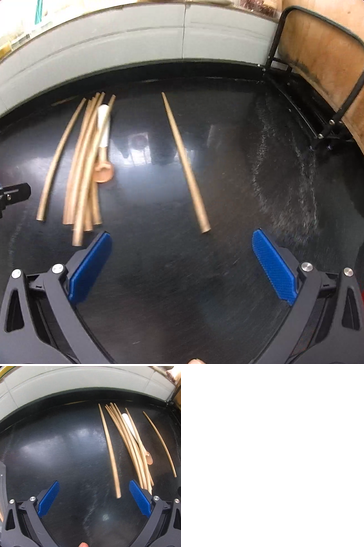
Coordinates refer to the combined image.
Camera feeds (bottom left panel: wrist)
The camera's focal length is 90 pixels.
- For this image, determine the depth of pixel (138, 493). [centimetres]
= 8.1
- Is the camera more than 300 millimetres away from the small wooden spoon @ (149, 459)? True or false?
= false
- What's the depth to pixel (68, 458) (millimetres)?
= 160
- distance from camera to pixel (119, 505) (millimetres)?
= 135
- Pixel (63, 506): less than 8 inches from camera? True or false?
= true
